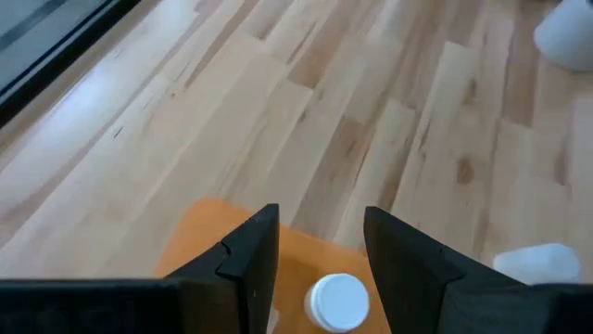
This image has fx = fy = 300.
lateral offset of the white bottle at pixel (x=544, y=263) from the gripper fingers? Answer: right: 189 millimeters
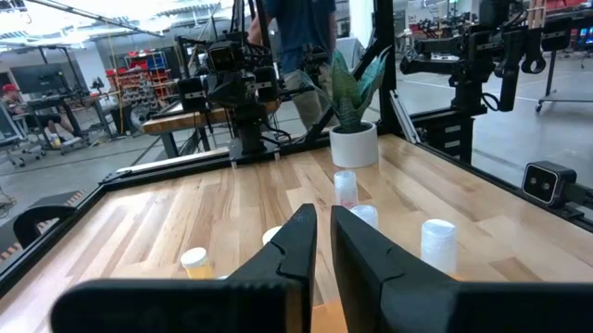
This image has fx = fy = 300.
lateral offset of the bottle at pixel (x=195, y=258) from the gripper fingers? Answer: left: 119 millimeters
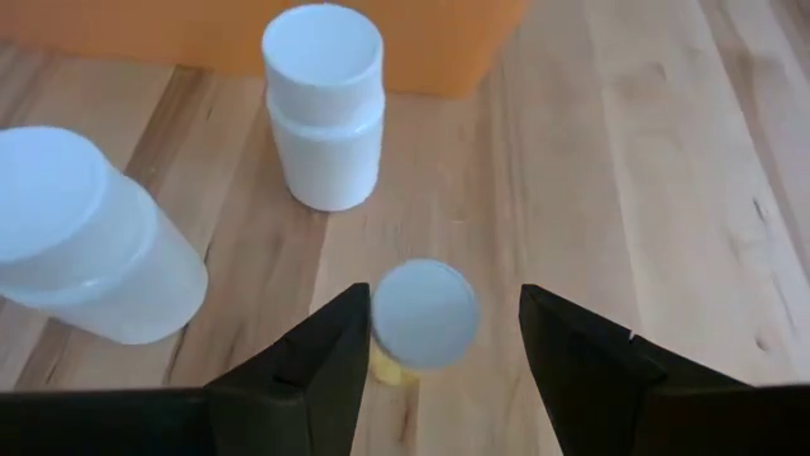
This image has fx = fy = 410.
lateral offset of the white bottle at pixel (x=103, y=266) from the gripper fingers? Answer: left: 86 millimeters
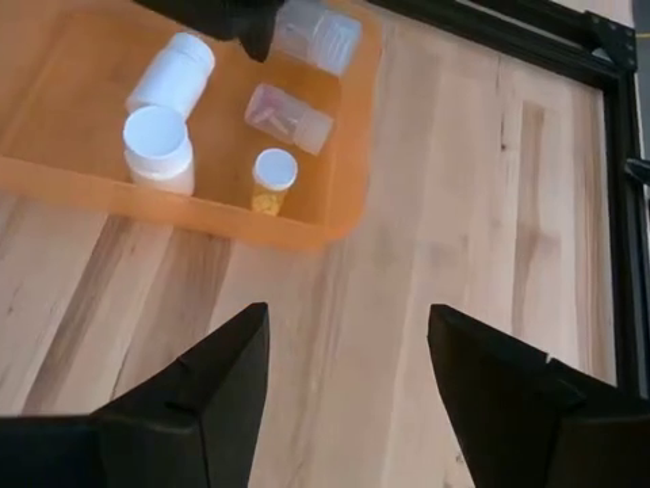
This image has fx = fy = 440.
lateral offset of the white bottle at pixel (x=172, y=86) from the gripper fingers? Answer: left: 105 millimeters
